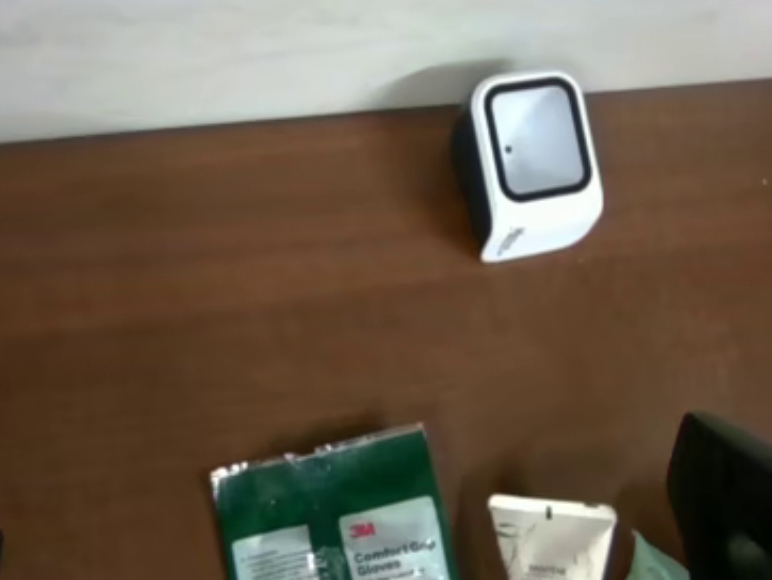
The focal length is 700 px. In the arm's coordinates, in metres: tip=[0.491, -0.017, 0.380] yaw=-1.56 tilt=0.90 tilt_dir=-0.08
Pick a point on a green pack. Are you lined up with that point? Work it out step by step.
Green pack: pixel (333, 521)
Going straight down, the gripper lands at: (255, 520)
Gap right in the picture ≈ 0.049 m
Gap up in the picture ≈ 0.000 m
Picture right, in the arm's axes = (cos(yaw), sin(yaw)) = (cos(-1.56), sin(-1.56)) = (0.011, -1.000)
Picture up, in the arm's axes = (-sin(yaw), cos(yaw)) = (1.000, 0.011)
Move = gap right × picture right + gap up × picture up = 0.049 × (0.011, -1.000) + 0.000 × (1.000, 0.011) = (0.001, -0.049) m
New position = tip + move = (0.491, -0.017) + (0.001, -0.049) = (0.492, -0.066) m
Distance to move = √(0.001² + (-0.049)²) = 0.049 m
Lined up (within 0.02 m)? 0.049 ≥ 0.02, so no
